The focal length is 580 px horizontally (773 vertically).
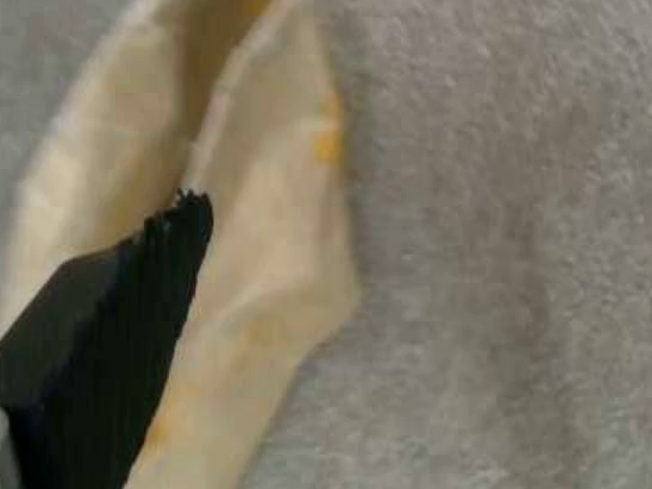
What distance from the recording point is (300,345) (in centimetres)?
19.6

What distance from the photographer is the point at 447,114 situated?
19.9 centimetres

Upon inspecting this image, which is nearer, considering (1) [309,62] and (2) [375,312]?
(1) [309,62]

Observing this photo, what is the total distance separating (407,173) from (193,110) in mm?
74

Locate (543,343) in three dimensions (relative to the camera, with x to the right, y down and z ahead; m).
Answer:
(0.073, 0.025, 0.187)

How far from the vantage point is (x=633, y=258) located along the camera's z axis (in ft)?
0.586

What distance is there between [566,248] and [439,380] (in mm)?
55

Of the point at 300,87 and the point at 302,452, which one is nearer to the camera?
the point at 300,87

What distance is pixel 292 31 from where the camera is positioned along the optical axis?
0.530 feet

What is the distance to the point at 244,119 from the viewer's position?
0.549 ft

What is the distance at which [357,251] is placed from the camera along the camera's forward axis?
0.683ft

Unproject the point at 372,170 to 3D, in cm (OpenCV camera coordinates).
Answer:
(1.8, -2.0, 20.7)

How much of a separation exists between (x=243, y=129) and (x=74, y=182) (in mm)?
49

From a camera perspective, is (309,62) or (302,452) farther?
(302,452)

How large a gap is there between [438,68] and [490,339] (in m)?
0.074

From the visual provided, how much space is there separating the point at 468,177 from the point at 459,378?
0.052 meters

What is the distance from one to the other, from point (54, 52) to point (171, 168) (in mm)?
108

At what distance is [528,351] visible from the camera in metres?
0.189

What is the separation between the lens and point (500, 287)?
0.192 meters

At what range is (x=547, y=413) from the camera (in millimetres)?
186

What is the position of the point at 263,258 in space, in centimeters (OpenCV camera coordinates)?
(-1.8, 0.3, 18.1)
